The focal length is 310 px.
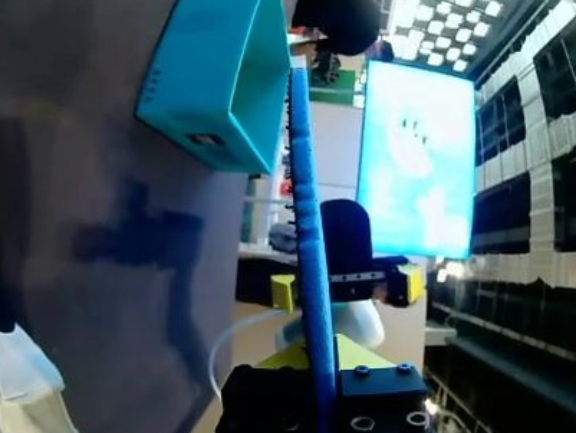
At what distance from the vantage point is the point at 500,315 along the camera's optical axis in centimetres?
457.4

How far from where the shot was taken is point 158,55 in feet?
1.190

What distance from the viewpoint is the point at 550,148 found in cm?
353.0

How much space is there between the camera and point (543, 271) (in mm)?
3467

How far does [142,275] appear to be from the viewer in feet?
1.410

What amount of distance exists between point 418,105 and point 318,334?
1.633 meters

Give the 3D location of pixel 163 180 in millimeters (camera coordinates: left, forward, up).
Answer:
(207, 470, 59)

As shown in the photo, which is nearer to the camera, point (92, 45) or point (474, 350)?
point (92, 45)

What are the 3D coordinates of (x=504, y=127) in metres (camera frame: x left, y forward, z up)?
(-4.402, 4.902, 1.887)

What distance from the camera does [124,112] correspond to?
1.102ft

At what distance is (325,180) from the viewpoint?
2.511m

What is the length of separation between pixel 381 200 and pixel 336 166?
109.8 centimetres

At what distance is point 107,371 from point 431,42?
783.7 cm

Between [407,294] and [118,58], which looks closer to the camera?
[407,294]

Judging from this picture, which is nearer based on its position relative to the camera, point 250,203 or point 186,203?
point 186,203

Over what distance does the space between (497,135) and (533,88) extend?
4.761ft

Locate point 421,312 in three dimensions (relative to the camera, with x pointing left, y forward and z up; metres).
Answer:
(-0.998, 2.063, -0.736)

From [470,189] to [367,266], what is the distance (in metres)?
1.424

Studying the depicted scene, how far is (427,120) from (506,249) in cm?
479.2

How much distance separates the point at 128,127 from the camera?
353mm

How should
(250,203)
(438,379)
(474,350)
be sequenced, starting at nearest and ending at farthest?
1. (250,203)
2. (474,350)
3. (438,379)

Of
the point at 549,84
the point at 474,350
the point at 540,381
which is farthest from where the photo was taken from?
the point at 474,350

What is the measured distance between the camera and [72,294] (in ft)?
0.889
